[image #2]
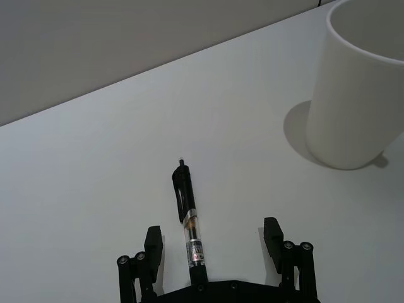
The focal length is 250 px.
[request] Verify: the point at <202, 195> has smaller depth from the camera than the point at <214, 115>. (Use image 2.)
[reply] yes
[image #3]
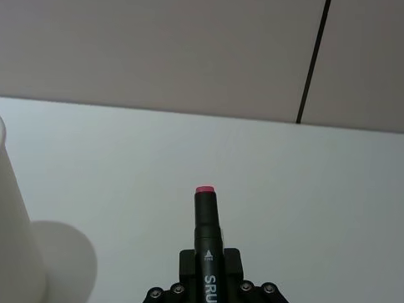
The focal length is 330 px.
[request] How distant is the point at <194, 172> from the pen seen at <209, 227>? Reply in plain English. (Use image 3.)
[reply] It's about 14.1 cm.
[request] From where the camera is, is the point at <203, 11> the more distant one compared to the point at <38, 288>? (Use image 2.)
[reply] yes
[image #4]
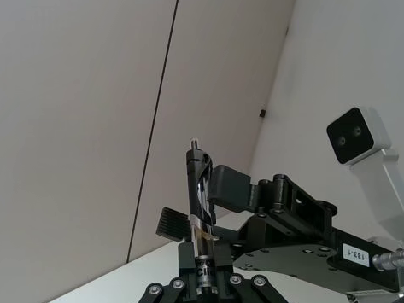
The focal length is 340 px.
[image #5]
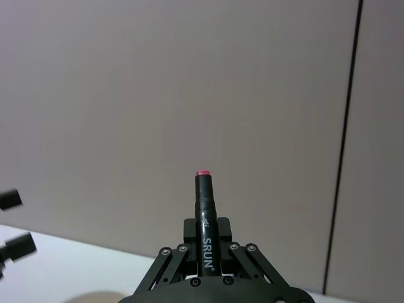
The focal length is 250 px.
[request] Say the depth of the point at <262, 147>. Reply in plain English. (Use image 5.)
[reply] About 32.8 cm.
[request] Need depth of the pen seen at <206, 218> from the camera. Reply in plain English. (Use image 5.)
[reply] Its depth is about 14.4 cm.
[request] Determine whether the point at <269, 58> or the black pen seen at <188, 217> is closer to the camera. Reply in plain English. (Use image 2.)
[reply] Going with the black pen seen at <188, 217>.
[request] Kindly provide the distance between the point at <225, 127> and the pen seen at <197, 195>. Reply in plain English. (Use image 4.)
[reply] I'd say 53.2 cm.
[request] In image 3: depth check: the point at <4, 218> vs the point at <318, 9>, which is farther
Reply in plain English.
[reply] The point at <318, 9> is further away.
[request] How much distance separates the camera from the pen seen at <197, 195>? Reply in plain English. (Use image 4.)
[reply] 16.9 cm or so.
